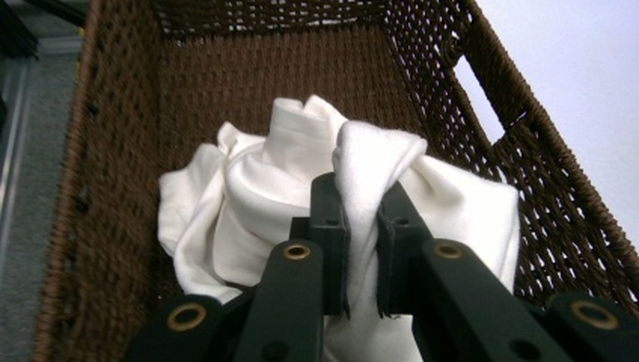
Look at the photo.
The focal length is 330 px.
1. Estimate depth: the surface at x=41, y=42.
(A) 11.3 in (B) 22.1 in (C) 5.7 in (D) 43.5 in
D
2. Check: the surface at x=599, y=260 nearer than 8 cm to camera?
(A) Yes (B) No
B
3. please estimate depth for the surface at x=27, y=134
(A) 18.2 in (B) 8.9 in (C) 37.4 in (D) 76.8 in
C
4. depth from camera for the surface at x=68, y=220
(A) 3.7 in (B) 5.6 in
B
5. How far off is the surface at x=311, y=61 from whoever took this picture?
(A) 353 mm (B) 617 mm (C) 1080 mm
A
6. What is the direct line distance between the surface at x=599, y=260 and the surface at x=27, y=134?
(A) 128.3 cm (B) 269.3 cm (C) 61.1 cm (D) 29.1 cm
A
